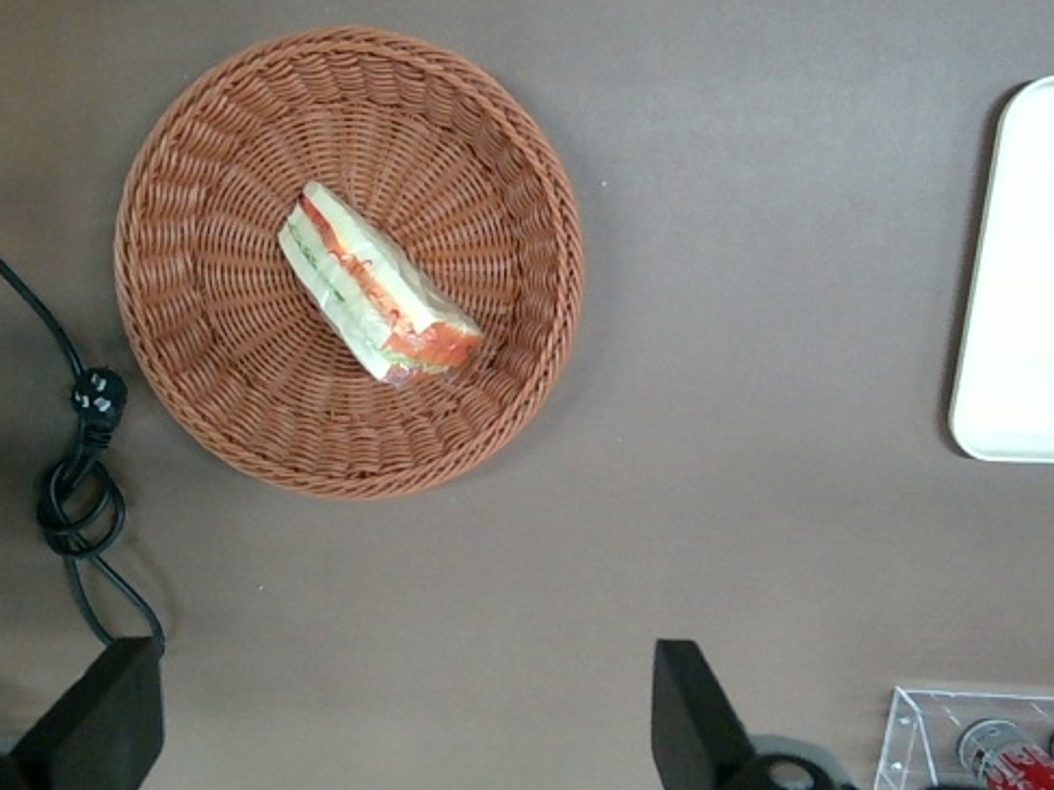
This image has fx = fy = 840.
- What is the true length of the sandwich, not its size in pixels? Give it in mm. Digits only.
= 145
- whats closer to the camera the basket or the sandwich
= sandwich
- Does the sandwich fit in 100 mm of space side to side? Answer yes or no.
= yes
